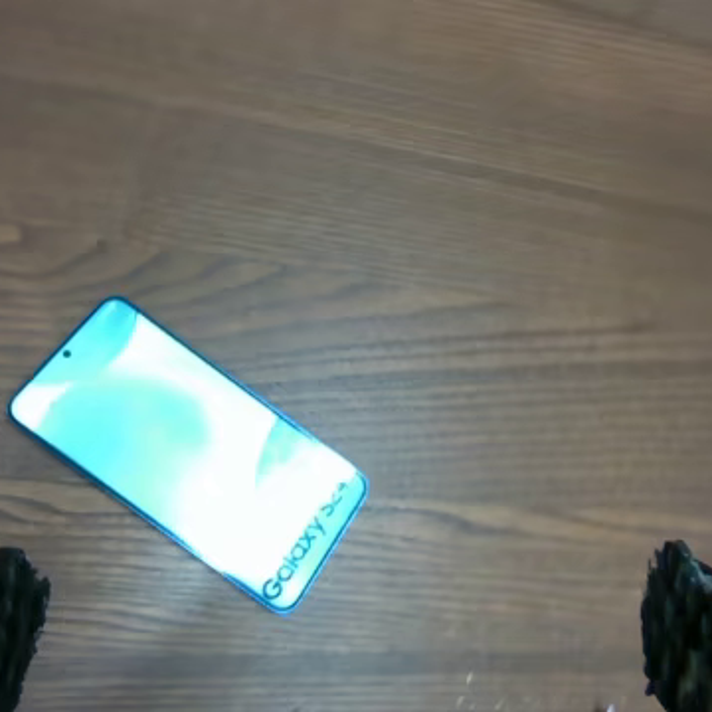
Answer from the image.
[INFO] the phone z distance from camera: 29.5 cm.
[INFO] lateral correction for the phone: Left by 7.4 cm.
